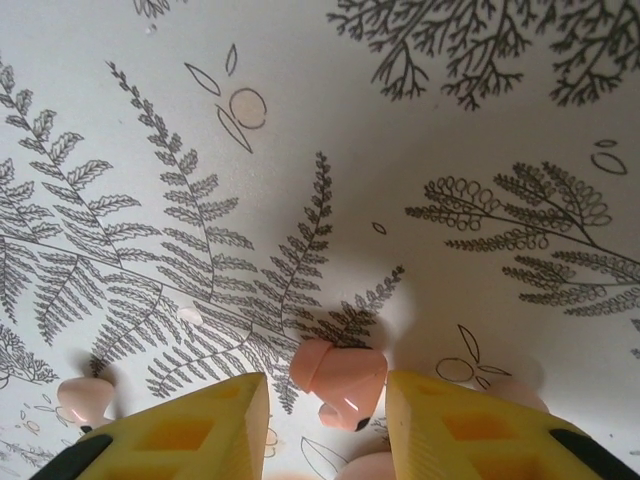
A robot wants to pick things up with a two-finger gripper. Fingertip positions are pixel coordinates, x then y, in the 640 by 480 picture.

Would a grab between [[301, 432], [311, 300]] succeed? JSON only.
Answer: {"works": true}

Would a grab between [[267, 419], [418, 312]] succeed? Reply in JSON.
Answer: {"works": false, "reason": "slips"}

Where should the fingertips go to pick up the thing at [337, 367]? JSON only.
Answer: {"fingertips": [[239, 376], [473, 351]]}

